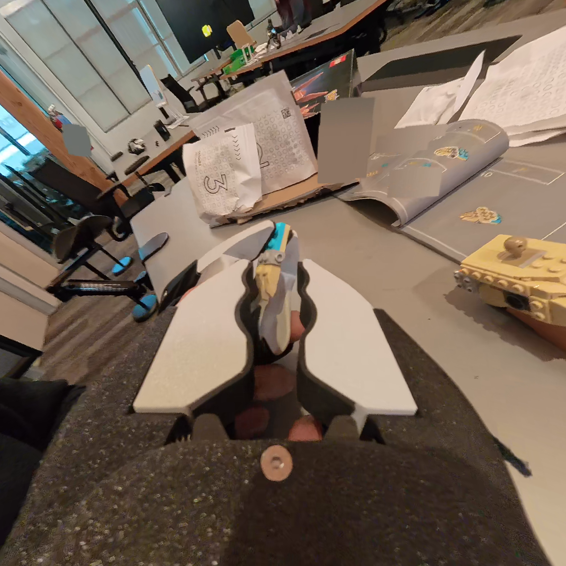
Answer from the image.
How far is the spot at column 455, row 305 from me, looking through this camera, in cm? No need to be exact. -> About 21 centimeters
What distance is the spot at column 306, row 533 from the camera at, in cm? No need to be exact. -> About 4 centimeters
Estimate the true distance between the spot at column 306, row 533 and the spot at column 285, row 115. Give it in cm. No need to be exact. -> About 41 centimeters
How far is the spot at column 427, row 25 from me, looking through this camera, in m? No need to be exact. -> About 3.26 meters
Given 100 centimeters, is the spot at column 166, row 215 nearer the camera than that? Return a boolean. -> True
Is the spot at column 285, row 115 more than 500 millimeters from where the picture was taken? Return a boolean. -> False
